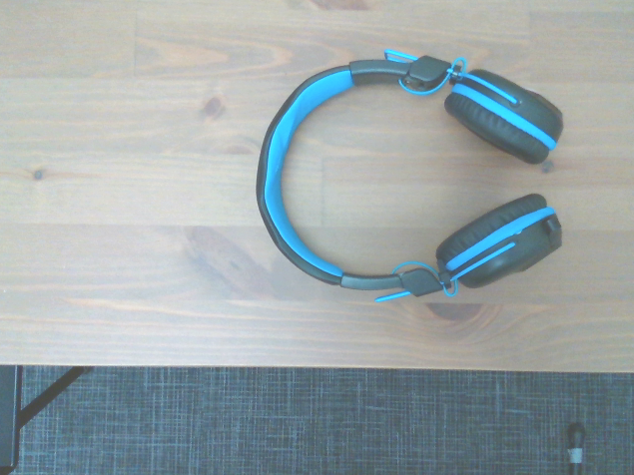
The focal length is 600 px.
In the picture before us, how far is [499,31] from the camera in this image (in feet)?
1.251

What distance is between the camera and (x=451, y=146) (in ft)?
1.242

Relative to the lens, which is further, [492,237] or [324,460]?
[324,460]

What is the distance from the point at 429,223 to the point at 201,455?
34.73 inches

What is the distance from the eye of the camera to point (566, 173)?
37.7 cm

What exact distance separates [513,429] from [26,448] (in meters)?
0.880

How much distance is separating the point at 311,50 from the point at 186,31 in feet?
0.261

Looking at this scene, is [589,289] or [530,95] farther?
[589,289]

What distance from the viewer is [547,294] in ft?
1.224

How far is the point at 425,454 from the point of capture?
1095 millimetres

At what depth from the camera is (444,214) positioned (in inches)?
14.84

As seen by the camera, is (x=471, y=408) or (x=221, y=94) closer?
(x=221, y=94)

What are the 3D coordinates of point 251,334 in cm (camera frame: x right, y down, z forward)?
(-4.0, 6.0, 37.3)

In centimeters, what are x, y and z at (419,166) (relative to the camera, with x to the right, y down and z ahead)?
(6.4, -4.5, 37.8)

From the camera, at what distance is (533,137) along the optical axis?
0.320 meters

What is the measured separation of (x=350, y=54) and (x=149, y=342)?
0.717 ft

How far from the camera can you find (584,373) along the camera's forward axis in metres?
1.101
